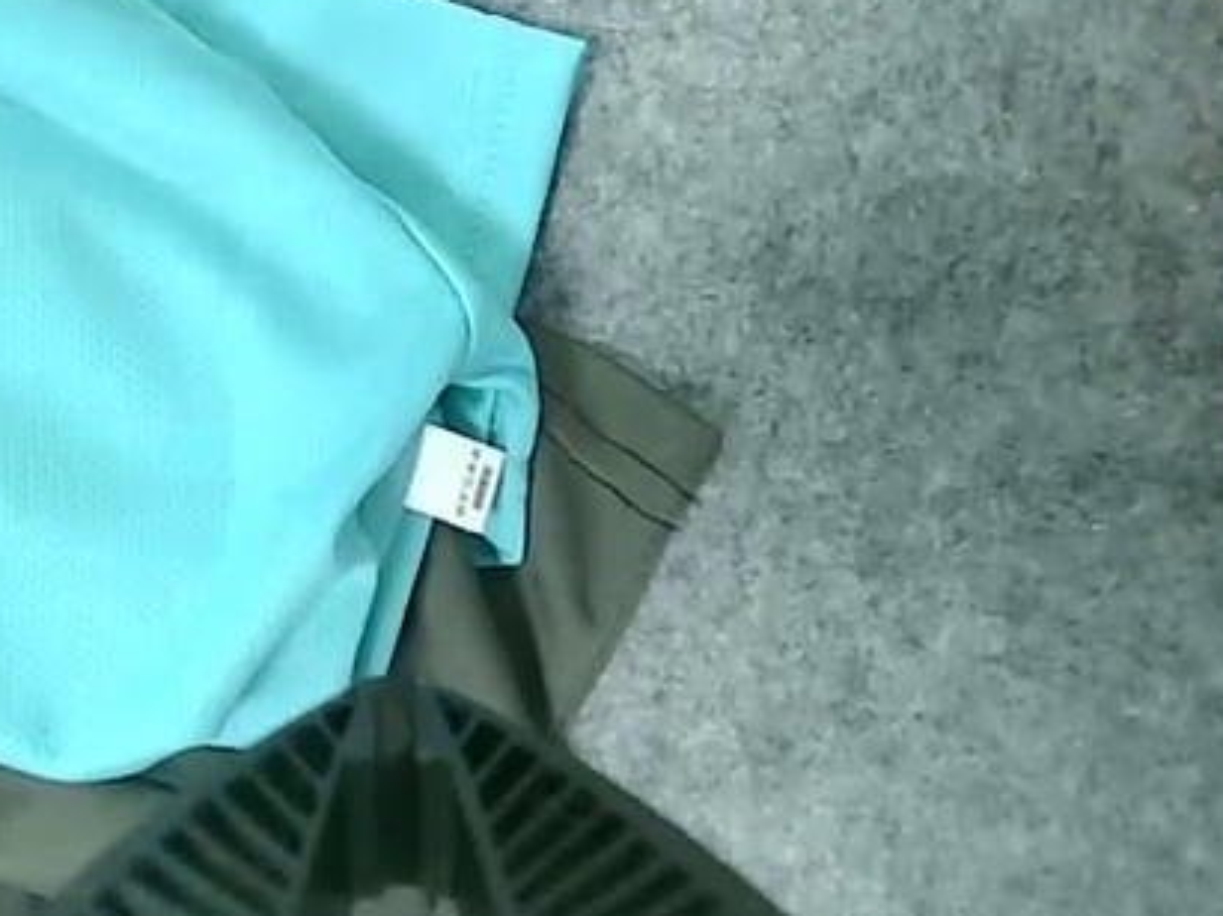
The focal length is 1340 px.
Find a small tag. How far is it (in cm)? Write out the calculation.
Position in the image: (459, 480)
Endpoints: (442, 522), (466, 439)
Apparent span = √((466 - 442)² + (522 - 439)²) = 86 px
Physical span ≈ 1.3 cm
Distance = focal length × physical span / apparent span = 1340 × 1.3 / 86 = 20.3 cm
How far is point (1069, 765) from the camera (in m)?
0.21
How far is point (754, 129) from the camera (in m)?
0.22
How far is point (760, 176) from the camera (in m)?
0.22
